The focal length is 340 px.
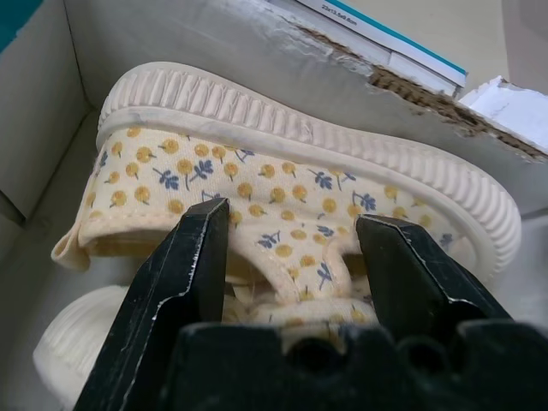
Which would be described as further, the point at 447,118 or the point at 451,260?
the point at 447,118

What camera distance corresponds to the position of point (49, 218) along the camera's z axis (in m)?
0.13

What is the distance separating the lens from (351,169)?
11.7 cm

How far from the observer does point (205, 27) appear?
103mm

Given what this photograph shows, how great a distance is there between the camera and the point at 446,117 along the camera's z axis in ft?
0.35

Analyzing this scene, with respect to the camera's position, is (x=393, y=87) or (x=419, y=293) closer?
(x=419, y=293)

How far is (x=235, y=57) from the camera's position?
11.0 cm

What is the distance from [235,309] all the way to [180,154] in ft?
0.17

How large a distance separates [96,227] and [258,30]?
74 millimetres

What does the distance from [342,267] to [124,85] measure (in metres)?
0.09

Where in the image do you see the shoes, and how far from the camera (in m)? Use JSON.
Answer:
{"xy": [282, 171], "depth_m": 0.115}

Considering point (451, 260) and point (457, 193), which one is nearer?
point (451, 260)

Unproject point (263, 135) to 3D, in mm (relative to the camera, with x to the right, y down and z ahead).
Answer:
(-2, -23, 113)

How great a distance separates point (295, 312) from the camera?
0.09 meters

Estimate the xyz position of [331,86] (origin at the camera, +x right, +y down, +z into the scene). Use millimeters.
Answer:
(20, -38, 109)

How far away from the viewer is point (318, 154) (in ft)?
0.38

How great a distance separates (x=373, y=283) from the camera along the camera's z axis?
8.5 cm

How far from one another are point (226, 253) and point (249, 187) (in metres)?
0.03
